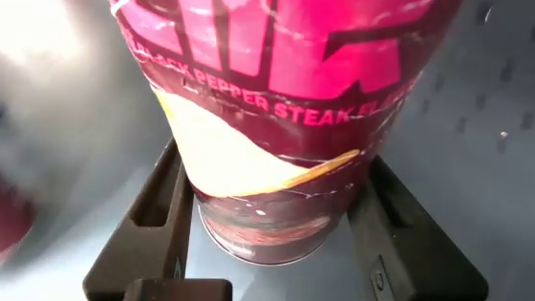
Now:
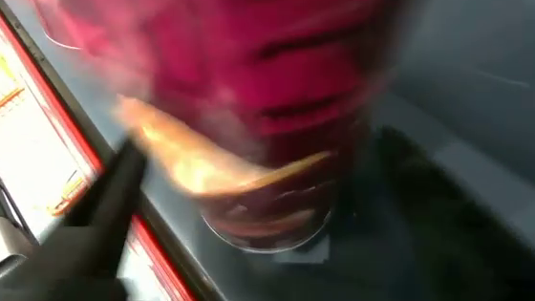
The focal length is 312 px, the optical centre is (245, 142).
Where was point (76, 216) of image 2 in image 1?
on the gripper
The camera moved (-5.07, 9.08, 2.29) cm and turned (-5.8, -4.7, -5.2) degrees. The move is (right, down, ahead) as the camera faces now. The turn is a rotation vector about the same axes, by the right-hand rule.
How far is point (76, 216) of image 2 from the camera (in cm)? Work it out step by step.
Same point in image 1: it moves with the camera, so can't triangulate
Estimated depth ≈ 8.1 cm
